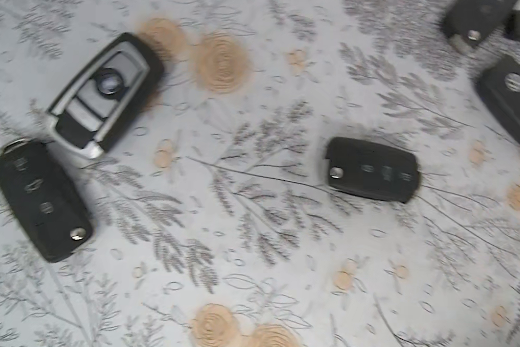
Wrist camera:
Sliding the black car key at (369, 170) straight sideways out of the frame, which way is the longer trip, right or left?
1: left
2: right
1
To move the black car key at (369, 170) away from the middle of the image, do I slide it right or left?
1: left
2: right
2
